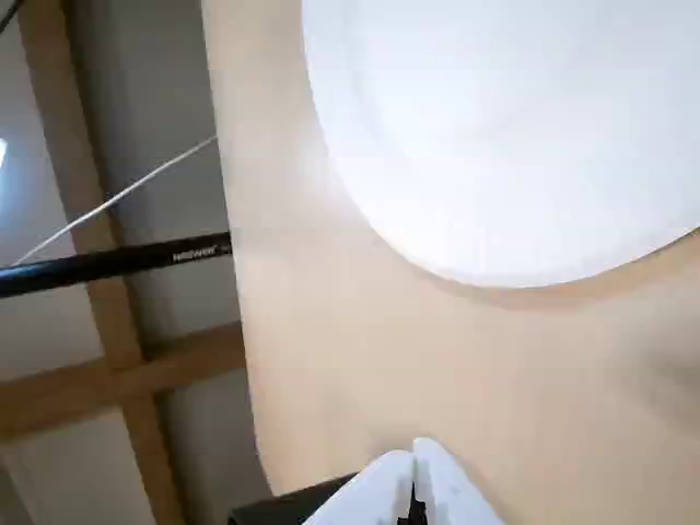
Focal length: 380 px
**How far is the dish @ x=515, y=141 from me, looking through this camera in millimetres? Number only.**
112

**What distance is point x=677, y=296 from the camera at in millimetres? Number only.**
92

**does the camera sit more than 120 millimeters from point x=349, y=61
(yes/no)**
yes

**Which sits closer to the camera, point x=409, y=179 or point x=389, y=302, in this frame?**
point x=409, y=179

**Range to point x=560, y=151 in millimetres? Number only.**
103

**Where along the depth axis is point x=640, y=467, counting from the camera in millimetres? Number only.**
109

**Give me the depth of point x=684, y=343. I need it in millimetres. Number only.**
94

